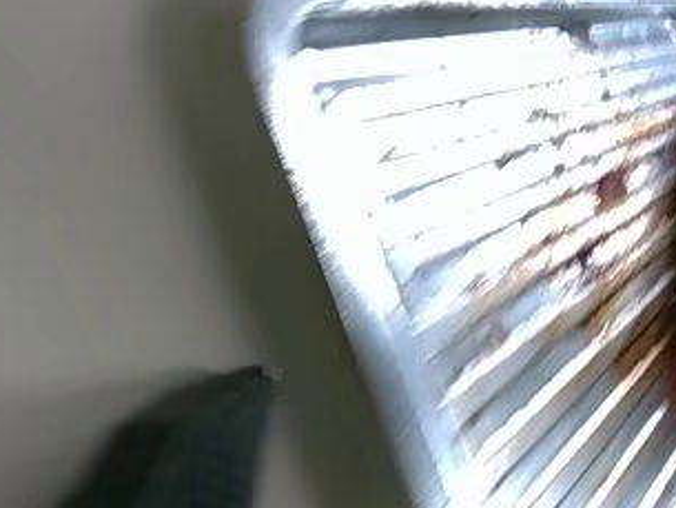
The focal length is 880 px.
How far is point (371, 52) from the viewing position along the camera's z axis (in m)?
0.144

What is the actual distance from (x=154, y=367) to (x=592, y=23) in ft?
0.523

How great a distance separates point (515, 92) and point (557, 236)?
0.031 m

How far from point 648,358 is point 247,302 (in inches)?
4.89

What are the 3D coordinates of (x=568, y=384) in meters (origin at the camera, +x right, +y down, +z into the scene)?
(0.046, 0.026, 0.171)

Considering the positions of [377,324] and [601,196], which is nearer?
[377,324]

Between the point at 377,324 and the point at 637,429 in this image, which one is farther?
the point at 637,429

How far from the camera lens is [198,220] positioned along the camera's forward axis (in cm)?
11.0

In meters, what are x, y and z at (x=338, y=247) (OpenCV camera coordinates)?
(0.000, -0.001, 0.111)

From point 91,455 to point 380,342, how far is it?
37 millimetres

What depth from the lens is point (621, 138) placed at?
0.715 feet

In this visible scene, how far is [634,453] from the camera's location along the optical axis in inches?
7.25

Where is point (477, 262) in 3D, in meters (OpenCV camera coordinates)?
(0.025, 0.002, 0.154)

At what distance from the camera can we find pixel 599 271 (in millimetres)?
192

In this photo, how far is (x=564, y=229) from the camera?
0.601 ft

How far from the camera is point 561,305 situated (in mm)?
175

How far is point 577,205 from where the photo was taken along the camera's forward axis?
19.0 cm

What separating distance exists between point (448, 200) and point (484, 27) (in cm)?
4.2

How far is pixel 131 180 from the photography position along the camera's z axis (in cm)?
10.5

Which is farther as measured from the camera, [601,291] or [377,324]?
[601,291]

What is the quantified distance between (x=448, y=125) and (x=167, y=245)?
0.222 ft
